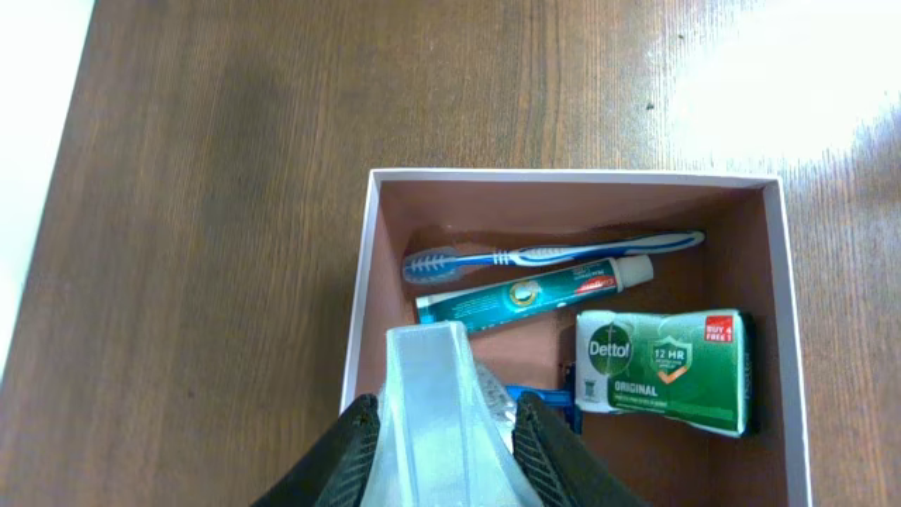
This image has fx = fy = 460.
Operator: Tap the teal toothpaste tube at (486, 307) on its right side, camera view. Does the teal toothpaste tube end up closer or farther, relative to the green packet at (662, 364)?
Robot: farther
Operator: If the picture were gradually cropped from its right side, which of the teal toothpaste tube or the green packet at (662, 364) would survive longer?
Robot: the teal toothpaste tube
